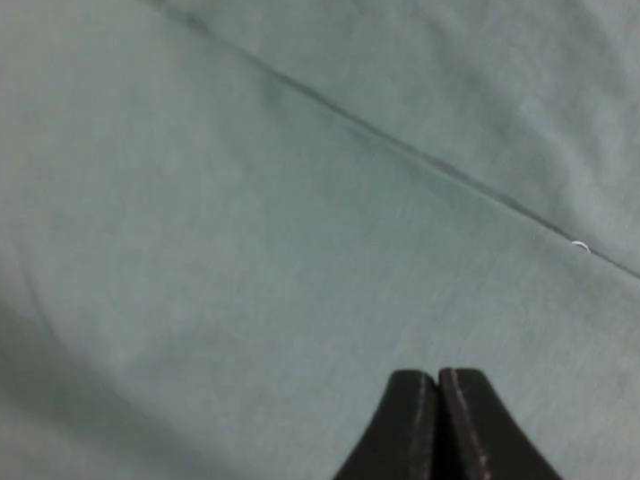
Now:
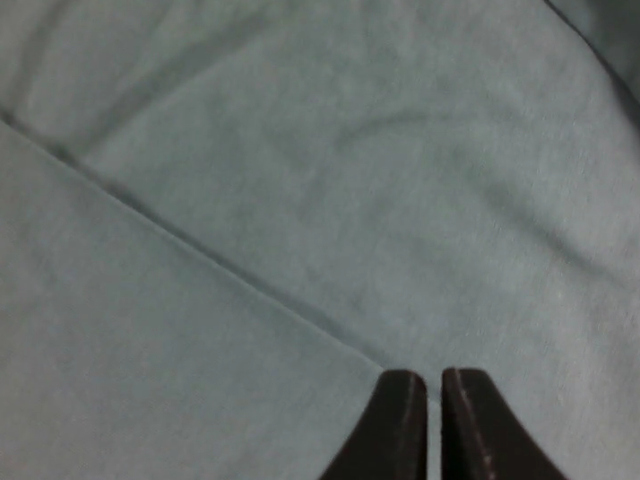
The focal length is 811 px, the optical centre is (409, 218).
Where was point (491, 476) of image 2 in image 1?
on the gripper
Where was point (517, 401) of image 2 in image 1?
out of view
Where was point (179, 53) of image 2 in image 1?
out of view
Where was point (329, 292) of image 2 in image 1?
out of view
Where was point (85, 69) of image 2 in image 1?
out of view
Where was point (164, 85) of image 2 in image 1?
out of view
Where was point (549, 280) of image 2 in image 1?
out of view
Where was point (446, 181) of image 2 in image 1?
out of view
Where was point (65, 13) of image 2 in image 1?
out of view
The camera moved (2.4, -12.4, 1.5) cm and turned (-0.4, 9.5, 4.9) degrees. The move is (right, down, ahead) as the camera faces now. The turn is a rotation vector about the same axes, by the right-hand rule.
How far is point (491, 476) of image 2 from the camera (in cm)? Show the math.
In image 1: it moves with the camera, so can't triangulate
Estimated depth ≈ 8.4 cm
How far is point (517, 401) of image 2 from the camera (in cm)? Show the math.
In image 1: out of view, so can't triangulate
Estimated depth ≈ 25.6 cm
